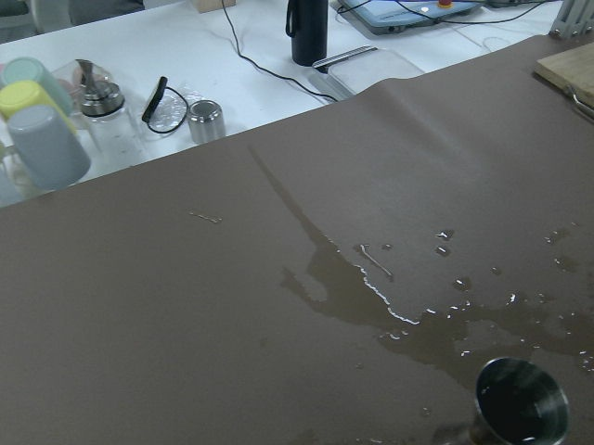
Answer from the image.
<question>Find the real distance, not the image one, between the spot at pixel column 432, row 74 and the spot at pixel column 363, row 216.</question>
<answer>Looks like 29.4 centimetres.</answer>
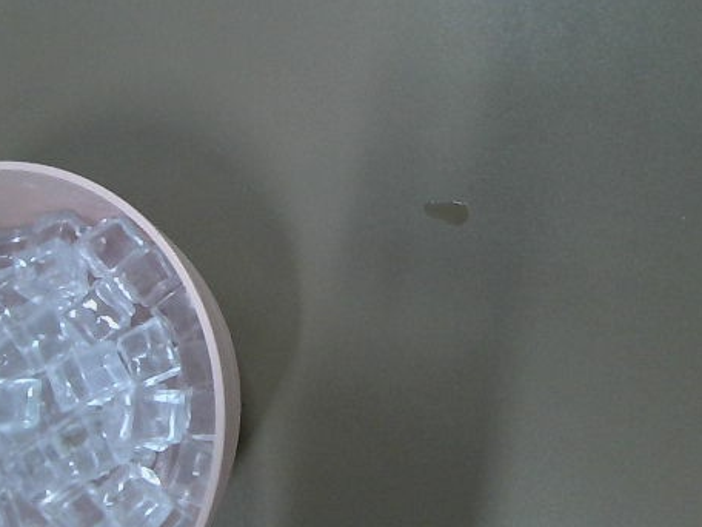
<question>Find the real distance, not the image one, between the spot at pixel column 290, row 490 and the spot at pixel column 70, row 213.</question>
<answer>Looks like 16.9 centimetres.</answer>
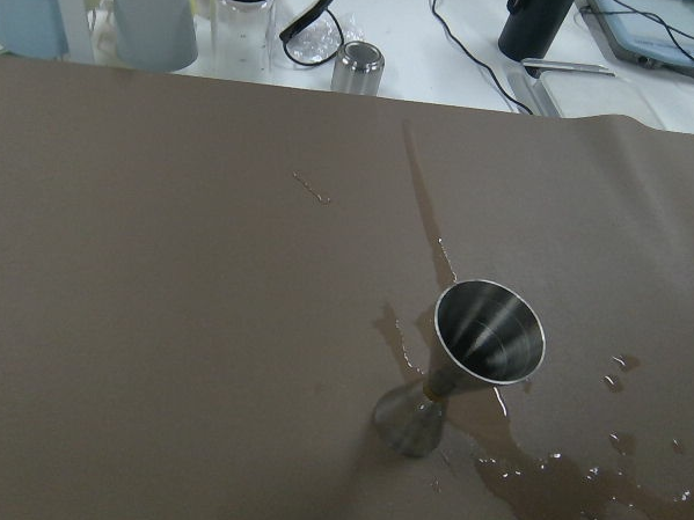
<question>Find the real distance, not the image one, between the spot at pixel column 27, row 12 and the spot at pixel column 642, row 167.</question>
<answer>Looks like 55.1 centimetres.</answer>
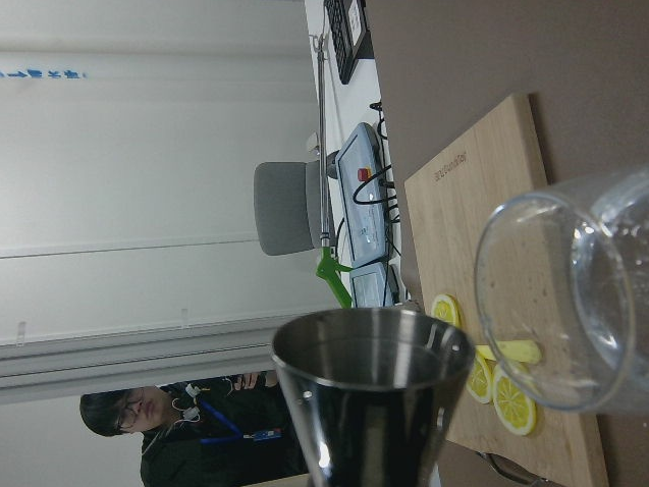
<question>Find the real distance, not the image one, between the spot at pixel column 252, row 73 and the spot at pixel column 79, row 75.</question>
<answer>Looks like 83.5 centimetres.</answer>
